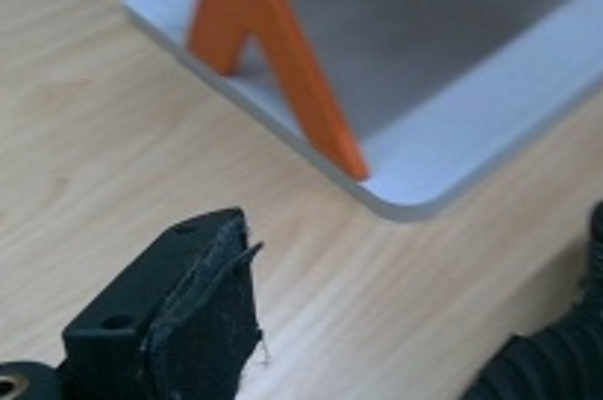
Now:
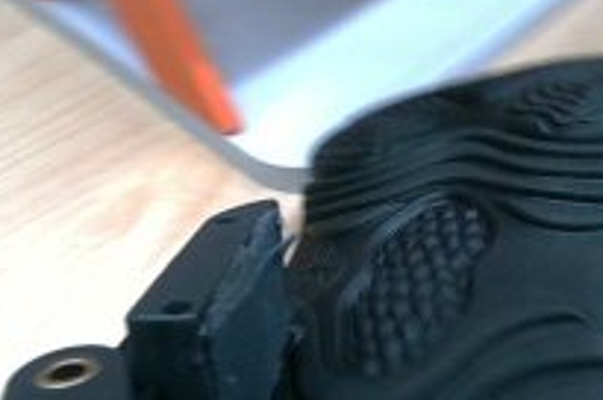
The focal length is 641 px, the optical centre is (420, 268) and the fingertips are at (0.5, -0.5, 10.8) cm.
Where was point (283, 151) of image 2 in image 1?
[399, 192]
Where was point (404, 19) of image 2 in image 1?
[491, 87]
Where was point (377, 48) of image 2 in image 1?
[470, 110]
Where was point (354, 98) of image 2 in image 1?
[451, 151]
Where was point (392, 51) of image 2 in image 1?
[482, 113]
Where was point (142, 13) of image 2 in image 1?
[298, 86]
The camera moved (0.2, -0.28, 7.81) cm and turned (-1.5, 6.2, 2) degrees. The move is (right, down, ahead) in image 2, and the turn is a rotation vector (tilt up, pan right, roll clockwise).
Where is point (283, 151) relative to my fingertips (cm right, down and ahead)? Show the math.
In image 1: (399, 192)
Lens distortion: small
Corrected for the turn = (399, 192) rotated by (1.5, -6.2, -2) degrees = (326, 176)
Shift in x = 326 − 283 = 43 px
Pixels from centre = 326 − 420 = -94 px
Depth = (focal length × move right − pixels from centre × move ahead) ÷ shift = (641 × 0.2 − (-94) × 7.81) ÷ 43 = (128.2 − (-734.14)) ÷ 43 = 862.34 ÷ 43 = 20.1 cm
Right of the camera = (x − centre x) × depth ÷ focal length = (283 − 420) × 20.1 ÷ 641 = -4.3 cm
Down from the camera = (y − centre y) × depth ÷ focal length = (151 − 268) × 20.1 ÷ 641 = -3.7 cm
From the fingertips = (right, down, depth) − fingertips = (-4.3, -3.7, 20.1) − (0.5, -0.5, 10.8) = (-4.8, -3.2, 9.3) cm
Between the fingers? no
